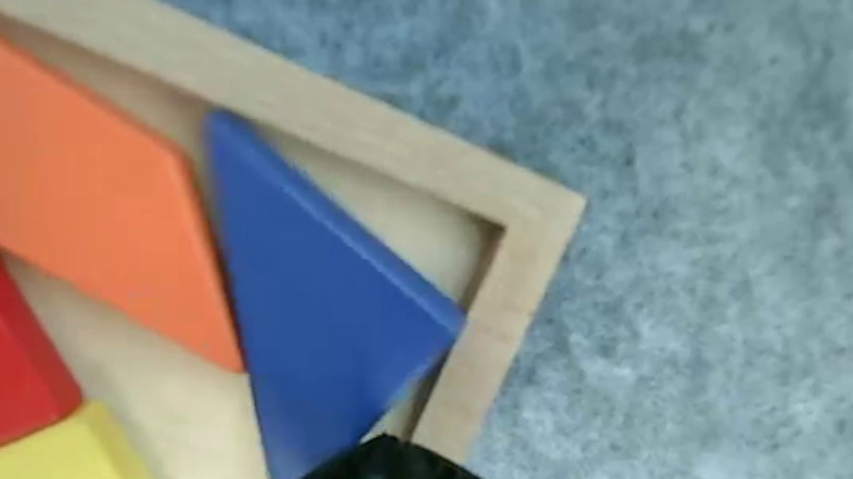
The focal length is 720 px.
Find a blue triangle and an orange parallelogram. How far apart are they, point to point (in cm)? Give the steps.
Blue triangle: pixel (342, 323), depth ~ 11.1 cm
Orange parallelogram: pixel (35, 164), depth ~ 10.2 cm
Offset in the image plane ~ 4.8 cm
Depth offset = 11.1 - 10.2 = 0.9 cm
Straight-line distance = sqrt(offset in the image plane**2 + depth offset**2) = sqrt(4.8**2 + 0.9**2) = 4.9 cm
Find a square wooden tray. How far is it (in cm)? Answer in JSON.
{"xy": [484, 226], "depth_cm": 11.5}
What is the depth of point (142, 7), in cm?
9.8
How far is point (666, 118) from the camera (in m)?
0.114
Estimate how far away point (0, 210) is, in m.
0.103
